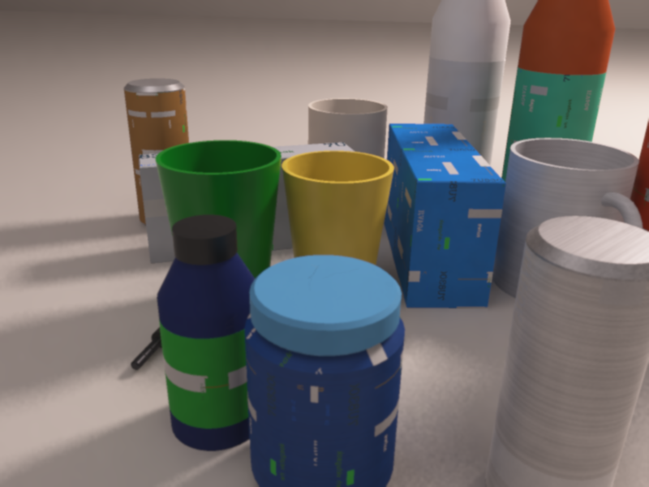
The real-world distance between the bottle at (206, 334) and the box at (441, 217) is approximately 20.0 cm.
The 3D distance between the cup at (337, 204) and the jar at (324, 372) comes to 17.2 cm.
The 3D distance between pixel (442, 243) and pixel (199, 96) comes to 88.1 cm.
